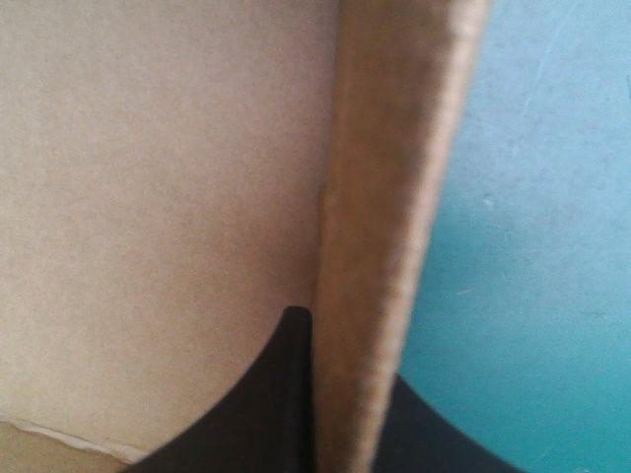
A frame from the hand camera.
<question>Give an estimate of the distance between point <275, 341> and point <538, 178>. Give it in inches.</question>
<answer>About 3 inches</answer>
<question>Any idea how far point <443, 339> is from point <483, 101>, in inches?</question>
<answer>About 3 inches</answer>
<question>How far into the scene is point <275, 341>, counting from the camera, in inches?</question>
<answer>About 4 inches</answer>
